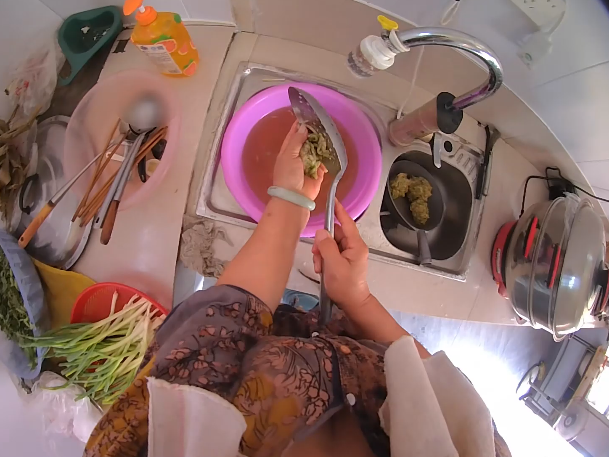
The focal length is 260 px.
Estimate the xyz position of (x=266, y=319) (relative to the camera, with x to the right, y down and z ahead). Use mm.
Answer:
(-46, 115, 312)

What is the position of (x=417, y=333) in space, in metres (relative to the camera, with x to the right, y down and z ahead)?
(0.680, 0.608, 1.326)

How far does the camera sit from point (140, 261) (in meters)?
0.503

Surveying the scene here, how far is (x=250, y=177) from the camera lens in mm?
589

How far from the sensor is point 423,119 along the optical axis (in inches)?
16.31

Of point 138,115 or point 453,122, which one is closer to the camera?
point 453,122

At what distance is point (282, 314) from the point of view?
40.5 cm

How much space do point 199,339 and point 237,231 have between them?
33.7 centimetres

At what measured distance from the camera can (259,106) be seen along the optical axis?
52.2 cm

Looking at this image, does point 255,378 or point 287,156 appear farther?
point 287,156

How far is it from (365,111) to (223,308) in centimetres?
51.7

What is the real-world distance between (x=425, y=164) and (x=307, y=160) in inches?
17.71

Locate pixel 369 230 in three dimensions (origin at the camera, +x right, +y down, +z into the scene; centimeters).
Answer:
(15.1, 0.4, 58.3)

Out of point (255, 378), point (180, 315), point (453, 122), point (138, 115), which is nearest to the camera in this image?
point (255, 378)

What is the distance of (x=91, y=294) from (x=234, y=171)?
463mm

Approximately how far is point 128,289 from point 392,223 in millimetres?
705

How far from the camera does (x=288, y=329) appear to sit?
365mm

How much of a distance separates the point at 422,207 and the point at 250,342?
55.3 cm

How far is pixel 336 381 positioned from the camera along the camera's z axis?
7.99 inches

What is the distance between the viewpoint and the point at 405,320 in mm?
1393

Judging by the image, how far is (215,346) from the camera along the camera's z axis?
0.244 metres

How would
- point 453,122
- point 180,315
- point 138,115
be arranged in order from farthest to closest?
point 138,115 → point 453,122 → point 180,315

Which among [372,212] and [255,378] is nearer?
[255,378]
